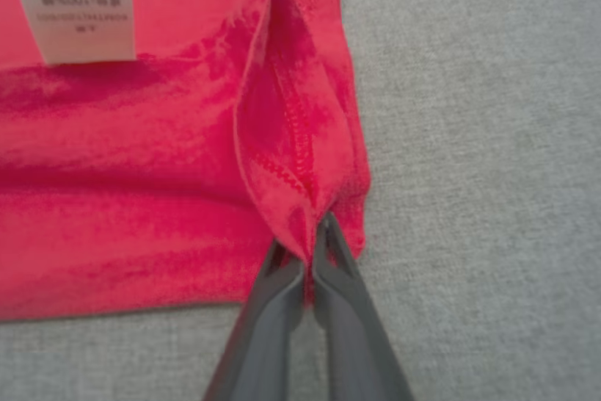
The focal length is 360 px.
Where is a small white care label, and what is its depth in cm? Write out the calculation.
Position in the image: (75, 1)
Edge pixels: (27, 17), (133, 12)
Size in pixels = sqrt((133 - 27)^2 + (17 - 12)^2) = 106 px
Physical size ≈ 3.5 cm
Depth = focal length * physical size / size in pixels = 360 * 3.5 / 106 = 11.9 cm
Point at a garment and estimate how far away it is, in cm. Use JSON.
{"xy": [64, 189], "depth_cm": 11.8}
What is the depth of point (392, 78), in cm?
13.2
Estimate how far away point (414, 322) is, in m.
0.098
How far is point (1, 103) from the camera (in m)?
0.129
